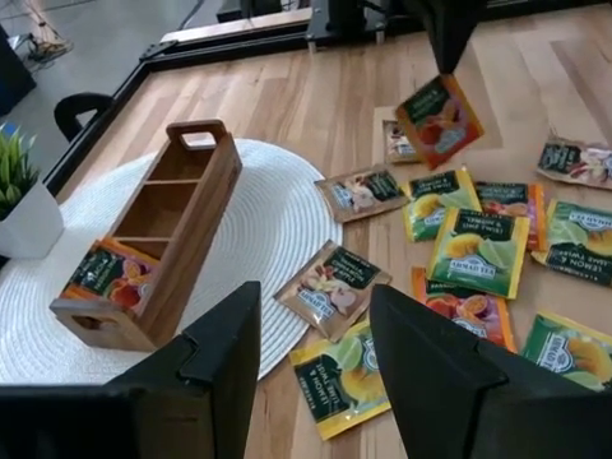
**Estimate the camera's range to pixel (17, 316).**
roughly 390 millimetres

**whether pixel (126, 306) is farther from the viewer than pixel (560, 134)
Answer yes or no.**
no

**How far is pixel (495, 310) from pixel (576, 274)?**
roughly 67 millimetres

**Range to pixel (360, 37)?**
roughly 652 millimetres

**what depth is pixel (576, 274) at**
roughly 310 millimetres

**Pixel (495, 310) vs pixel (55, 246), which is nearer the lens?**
pixel (495, 310)

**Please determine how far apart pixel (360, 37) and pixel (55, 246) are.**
roughly 528 millimetres

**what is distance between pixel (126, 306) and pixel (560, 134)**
roughly 441 millimetres

